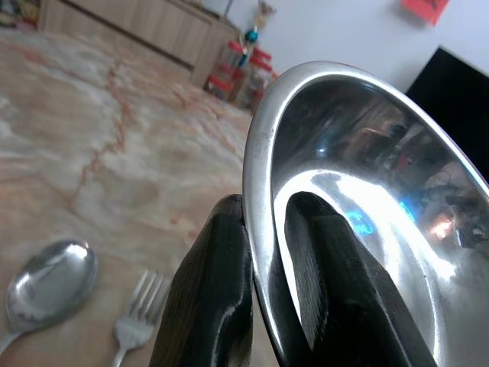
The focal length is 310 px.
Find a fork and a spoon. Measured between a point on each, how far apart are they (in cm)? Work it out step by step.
Fork: at (134, 328), depth: about 19.5 cm
Spoon: at (55, 282), depth: about 17.8 cm
Gap in the image plane: about 5.2 cm
Depth gap = 19.5 - 17.8 = 1.7 cm
Total distance = sqrt(gap in the image plane^2 + depth gap^2) = sqrt(5.2^2 + 1.7^2) = 5.5 cm
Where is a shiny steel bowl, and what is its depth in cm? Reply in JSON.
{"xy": [337, 135], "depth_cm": 15.6}
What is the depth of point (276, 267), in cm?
7.2
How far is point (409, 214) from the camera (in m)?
0.181
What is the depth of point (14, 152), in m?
0.283
